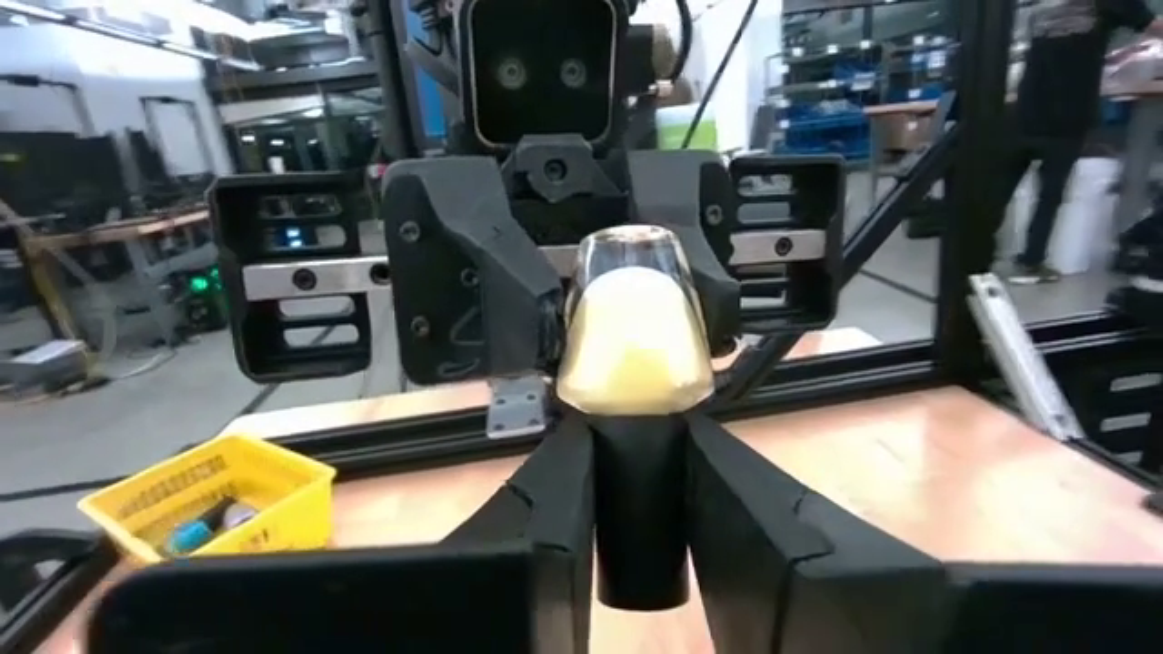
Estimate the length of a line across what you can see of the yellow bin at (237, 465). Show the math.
Real size ≈ 17.1 cm
Opposite edges: (80, 508), (330, 487)
Apparent size = √((330 - 80)² + (508 - 487)²) = 251 px
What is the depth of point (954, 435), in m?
0.468
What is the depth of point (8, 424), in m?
2.930
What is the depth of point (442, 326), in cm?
15.0
